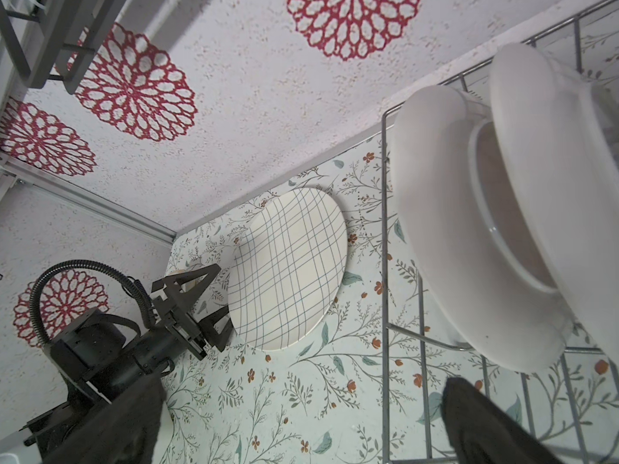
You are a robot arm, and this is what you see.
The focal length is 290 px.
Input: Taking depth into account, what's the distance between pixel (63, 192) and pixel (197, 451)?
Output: Approximately 62.4 cm.
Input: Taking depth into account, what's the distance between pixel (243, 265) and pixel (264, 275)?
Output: Approximately 6.7 cm.
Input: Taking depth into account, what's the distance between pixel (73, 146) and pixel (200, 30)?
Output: Approximately 39.8 cm.
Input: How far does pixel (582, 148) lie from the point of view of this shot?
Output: Approximately 14.0 cm.
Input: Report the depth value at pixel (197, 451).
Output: Approximately 45.3 cm.
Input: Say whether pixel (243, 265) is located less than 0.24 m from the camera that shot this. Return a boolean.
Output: False
